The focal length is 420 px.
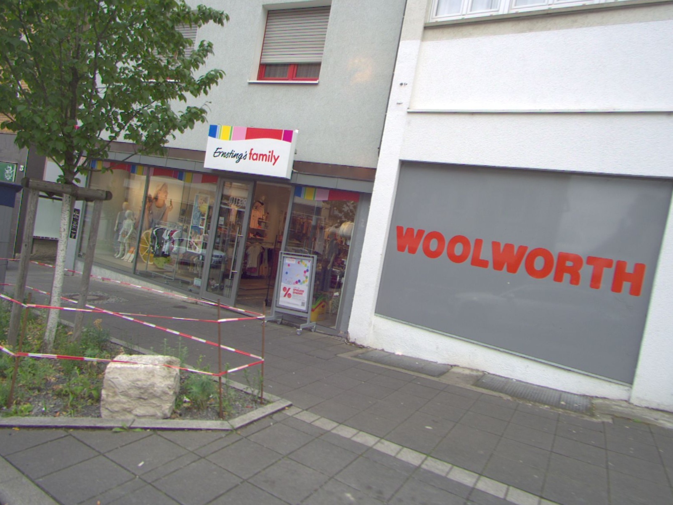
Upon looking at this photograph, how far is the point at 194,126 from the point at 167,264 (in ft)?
23.6

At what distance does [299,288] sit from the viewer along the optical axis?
7.29 meters

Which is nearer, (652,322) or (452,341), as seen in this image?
(652,322)

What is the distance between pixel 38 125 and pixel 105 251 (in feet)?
28.2

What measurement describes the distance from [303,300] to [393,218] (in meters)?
2.06

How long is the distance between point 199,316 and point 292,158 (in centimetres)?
324

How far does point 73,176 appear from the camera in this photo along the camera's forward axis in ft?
14.3

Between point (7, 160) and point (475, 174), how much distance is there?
14.8 meters

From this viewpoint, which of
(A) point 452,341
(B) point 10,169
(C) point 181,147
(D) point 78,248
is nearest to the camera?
(A) point 452,341

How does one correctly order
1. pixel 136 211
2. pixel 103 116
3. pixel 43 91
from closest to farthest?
pixel 43 91 → pixel 103 116 → pixel 136 211

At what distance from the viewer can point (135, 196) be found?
1157 centimetres

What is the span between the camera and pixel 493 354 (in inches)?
229

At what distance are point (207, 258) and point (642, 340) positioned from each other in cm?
743

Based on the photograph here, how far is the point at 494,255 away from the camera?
5.84 metres

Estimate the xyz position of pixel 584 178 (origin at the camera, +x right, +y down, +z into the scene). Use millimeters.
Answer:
(3202, -916, 5338)

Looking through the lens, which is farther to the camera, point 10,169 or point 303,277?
point 10,169

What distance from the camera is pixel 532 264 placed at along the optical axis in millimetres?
5596

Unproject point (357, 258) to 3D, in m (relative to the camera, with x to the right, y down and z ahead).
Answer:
(0.35, 0.10, 7.07)

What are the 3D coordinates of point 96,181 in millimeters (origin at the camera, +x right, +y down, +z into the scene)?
(-6247, -1771, 10937)

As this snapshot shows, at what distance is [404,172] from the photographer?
6612 millimetres

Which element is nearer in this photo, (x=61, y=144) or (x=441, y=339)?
(x=61, y=144)

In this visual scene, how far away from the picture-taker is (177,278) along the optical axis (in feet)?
33.1

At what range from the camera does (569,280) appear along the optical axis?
5361 mm
